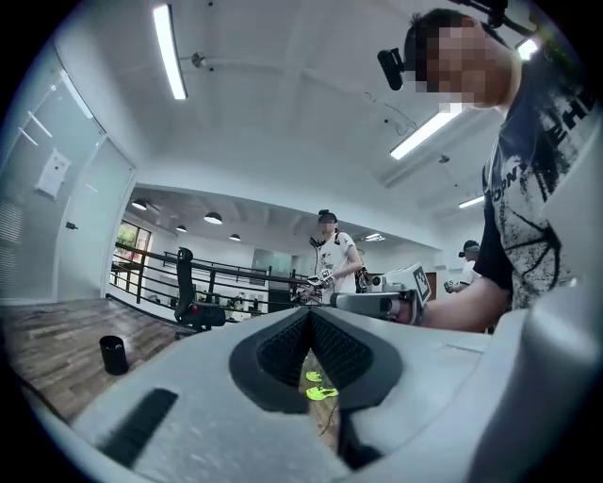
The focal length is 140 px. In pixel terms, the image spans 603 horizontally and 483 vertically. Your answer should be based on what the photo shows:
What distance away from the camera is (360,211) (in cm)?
298.6

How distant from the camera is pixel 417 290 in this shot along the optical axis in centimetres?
18.7

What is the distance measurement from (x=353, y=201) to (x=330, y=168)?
2.942 ft

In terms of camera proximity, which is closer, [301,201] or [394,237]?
[301,201]

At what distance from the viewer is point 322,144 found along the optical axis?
2.653 metres

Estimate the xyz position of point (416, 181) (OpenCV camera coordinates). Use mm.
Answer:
(2807, -1481, 2877)

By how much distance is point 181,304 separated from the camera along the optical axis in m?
1.139

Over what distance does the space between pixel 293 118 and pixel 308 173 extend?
1110 mm

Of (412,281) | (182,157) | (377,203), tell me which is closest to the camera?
(412,281)

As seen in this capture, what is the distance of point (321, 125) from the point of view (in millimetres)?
2250

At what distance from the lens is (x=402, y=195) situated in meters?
3.480

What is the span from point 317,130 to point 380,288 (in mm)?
3093

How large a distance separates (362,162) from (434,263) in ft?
14.741

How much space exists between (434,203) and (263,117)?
5.017 metres

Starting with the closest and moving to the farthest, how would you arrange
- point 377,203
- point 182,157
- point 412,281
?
point 412,281 < point 182,157 < point 377,203

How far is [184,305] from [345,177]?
11.613ft

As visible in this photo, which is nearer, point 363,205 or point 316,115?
point 316,115

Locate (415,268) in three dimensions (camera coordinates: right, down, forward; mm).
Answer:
(190, 48, 205)

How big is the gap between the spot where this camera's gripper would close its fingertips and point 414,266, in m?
0.205

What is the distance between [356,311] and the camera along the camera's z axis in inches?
8.00

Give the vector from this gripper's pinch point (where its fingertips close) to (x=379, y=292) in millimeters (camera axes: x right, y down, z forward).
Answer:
(118, 35, 107)

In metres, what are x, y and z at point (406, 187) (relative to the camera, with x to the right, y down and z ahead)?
(2.665, -1.401, 3.144)

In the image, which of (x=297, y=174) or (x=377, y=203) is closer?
(x=297, y=174)

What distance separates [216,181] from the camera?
2.168 meters

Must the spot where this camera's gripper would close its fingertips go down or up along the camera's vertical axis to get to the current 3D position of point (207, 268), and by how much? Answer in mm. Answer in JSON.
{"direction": "down", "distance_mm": 374}

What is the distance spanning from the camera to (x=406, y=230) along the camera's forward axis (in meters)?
3.360

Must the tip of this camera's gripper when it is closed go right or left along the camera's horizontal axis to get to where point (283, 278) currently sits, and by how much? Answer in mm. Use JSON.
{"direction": "left", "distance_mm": 356}
